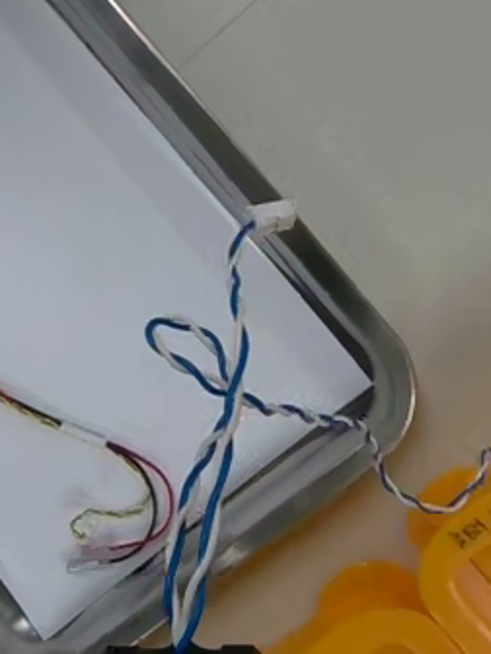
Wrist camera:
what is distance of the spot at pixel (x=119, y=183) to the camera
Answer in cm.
Depth: 36 centimeters.
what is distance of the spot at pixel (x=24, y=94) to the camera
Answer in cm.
Depth: 36 centimeters.
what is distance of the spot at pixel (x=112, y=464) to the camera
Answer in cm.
Depth: 38 centimeters.
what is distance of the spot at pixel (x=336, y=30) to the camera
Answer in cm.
Depth: 35 centimeters.
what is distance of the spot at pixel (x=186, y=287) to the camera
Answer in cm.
Depth: 36 centimeters.
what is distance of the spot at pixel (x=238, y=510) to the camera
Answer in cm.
Depth: 36 centimeters.
